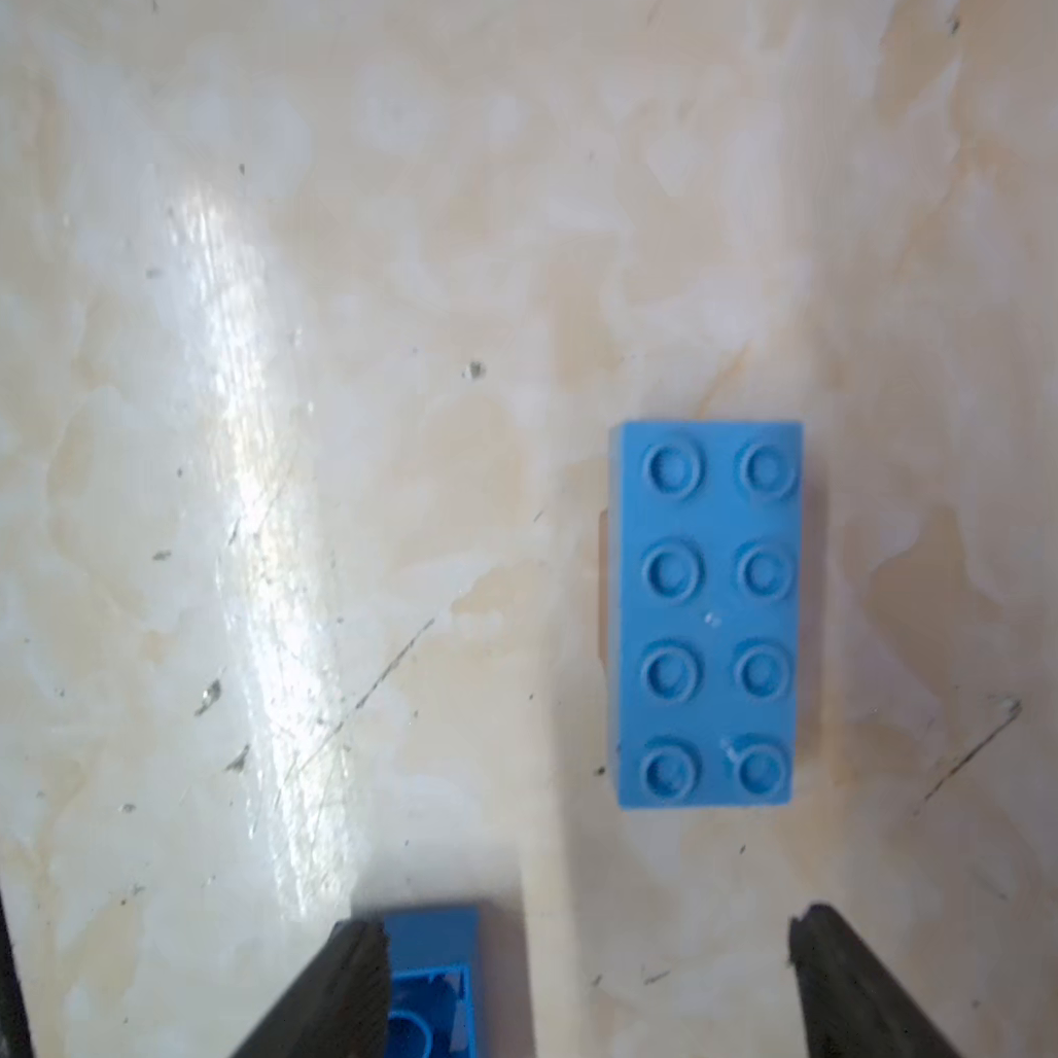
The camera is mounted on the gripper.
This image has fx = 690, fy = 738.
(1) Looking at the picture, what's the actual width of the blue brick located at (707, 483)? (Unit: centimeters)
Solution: 3.3
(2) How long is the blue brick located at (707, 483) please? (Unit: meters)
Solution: 0.062
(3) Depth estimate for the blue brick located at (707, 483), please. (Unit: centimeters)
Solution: 11.8
